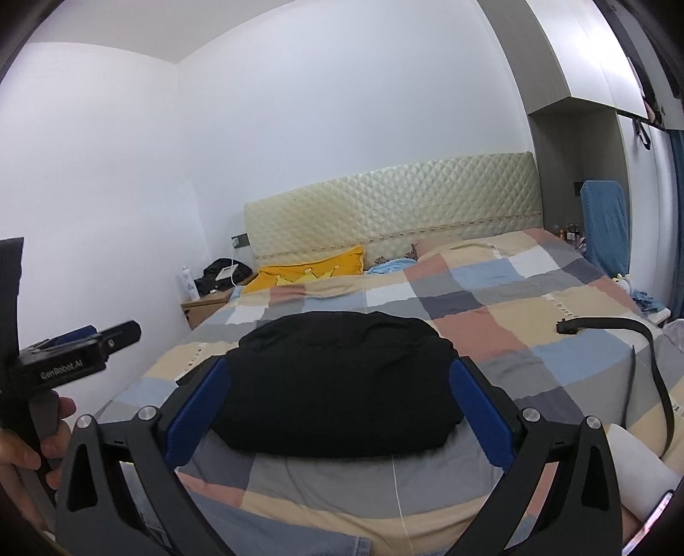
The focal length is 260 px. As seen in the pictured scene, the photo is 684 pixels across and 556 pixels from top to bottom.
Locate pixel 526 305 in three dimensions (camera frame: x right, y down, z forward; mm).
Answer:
(583, 72, 661)

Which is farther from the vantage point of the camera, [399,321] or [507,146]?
[507,146]

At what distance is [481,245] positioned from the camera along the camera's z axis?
102.9 cm

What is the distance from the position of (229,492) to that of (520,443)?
480mm

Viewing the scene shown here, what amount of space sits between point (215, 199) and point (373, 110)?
123.2 centimetres

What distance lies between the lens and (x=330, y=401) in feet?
1.218

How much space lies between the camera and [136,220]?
4.007ft

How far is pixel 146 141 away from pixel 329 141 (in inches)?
49.50

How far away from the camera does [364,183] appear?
134.9 cm

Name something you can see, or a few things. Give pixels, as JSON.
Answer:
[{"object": "black strap", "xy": [658, 379]}]

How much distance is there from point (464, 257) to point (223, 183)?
1586 mm

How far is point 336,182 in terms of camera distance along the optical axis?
1379 mm

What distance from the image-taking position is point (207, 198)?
1.701 m

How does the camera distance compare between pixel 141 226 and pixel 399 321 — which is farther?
pixel 141 226

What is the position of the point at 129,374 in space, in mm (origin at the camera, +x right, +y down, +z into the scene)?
(-1148, 508, 1036)

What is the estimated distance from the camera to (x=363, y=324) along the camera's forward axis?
51.4 centimetres

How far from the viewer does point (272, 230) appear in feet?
5.046

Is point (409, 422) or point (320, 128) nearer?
point (409, 422)
